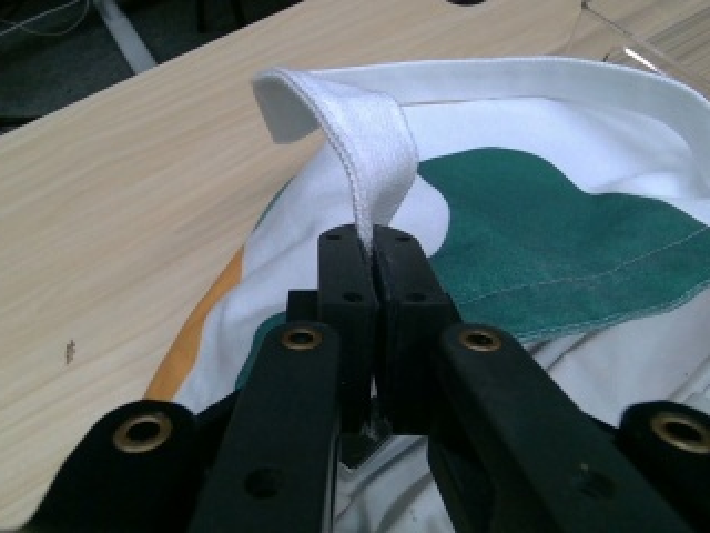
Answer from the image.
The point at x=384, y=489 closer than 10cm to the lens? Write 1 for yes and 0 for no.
0
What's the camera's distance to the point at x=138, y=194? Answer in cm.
around 34.7cm
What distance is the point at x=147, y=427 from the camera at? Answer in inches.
around 2.4in
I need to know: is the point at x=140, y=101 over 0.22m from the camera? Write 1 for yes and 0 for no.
1
